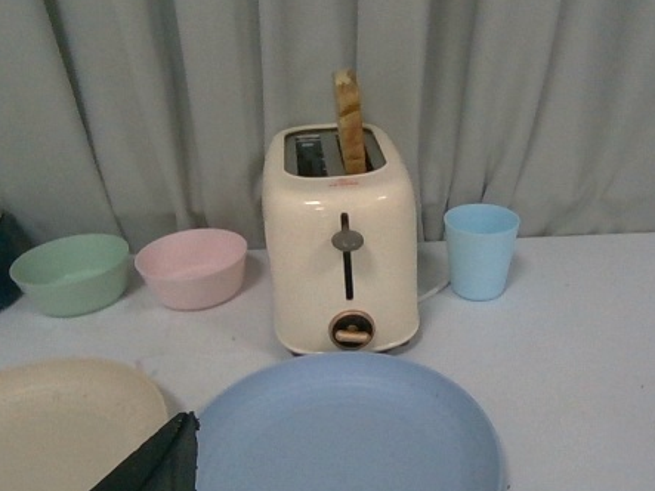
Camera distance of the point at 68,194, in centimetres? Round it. 69 centimetres
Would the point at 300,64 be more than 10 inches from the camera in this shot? Yes
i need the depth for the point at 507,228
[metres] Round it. 0.59 metres
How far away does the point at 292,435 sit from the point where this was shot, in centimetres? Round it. 44 centimetres
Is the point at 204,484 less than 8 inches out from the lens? No
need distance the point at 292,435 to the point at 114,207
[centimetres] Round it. 39 centimetres
